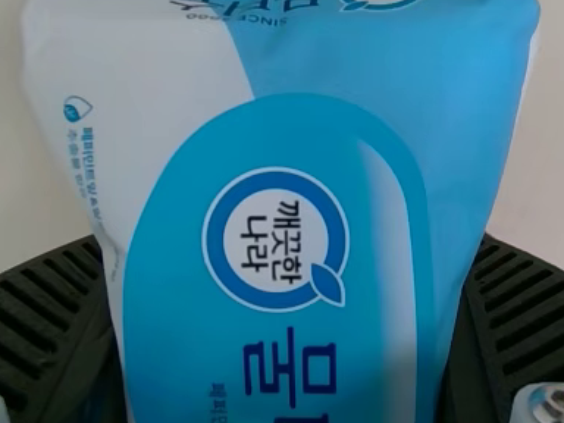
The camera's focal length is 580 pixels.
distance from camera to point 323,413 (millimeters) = 85
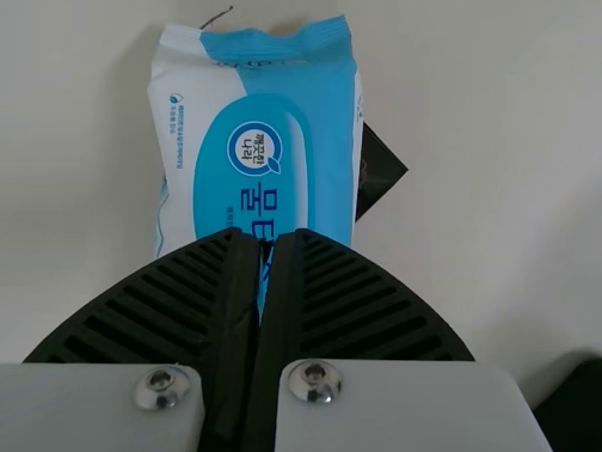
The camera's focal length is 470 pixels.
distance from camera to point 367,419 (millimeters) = 63
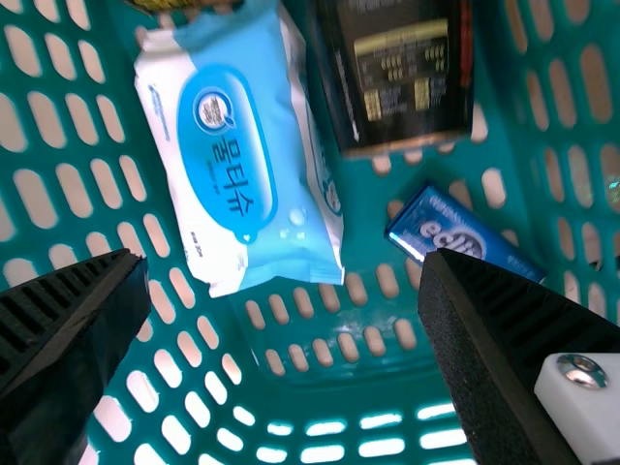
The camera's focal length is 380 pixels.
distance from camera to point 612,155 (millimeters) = 131
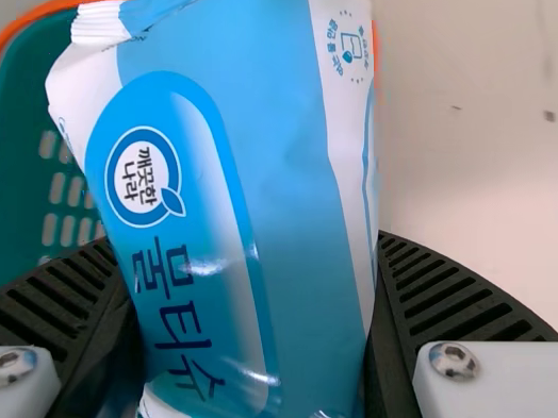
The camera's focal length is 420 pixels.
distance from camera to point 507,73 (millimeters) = 267
